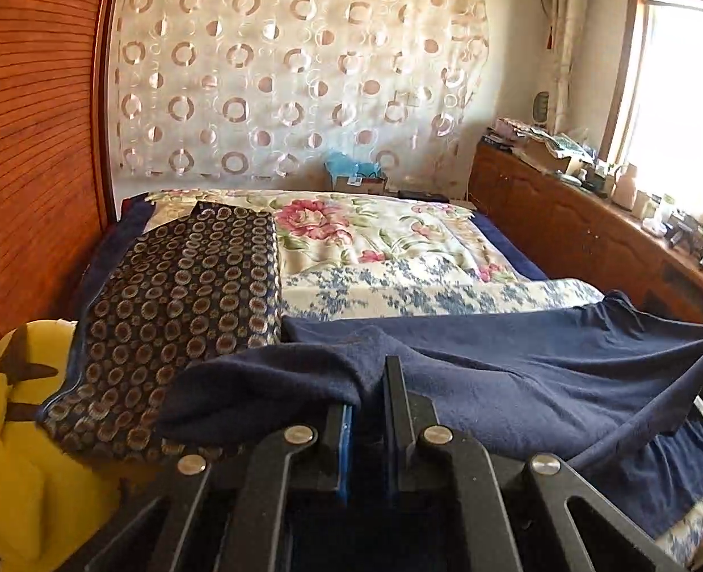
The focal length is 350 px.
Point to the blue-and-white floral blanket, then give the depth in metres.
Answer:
(429, 292), 0.460 metres

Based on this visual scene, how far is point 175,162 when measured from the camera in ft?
5.819

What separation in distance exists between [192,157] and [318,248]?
1276 mm

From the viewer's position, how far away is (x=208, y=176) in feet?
6.157

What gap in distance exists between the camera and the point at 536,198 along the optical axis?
1687 mm

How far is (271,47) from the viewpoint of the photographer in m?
1.546

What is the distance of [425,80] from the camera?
5.943ft

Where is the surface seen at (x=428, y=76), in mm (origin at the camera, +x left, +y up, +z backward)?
(-447, 1256, -1798)

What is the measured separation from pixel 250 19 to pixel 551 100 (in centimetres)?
188.3

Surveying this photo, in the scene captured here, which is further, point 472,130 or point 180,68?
point 472,130

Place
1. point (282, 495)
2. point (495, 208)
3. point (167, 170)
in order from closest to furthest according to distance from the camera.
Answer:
point (282, 495)
point (167, 170)
point (495, 208)

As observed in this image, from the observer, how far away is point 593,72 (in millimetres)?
1454

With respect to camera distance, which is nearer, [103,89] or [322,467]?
[322,467]

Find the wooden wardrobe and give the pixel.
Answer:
(21, 137)

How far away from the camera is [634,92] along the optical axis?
4.224 feet

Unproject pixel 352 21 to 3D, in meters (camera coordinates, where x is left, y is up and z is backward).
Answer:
(0.019, 1.466, -1.544)

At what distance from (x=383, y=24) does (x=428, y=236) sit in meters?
1.349

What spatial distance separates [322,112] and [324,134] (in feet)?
0.435

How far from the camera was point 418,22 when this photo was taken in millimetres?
1591
